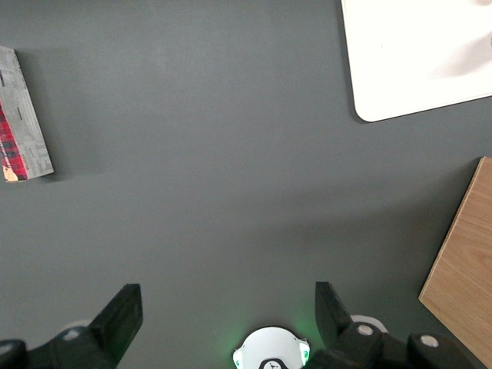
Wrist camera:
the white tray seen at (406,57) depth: 57.0 centimeters.
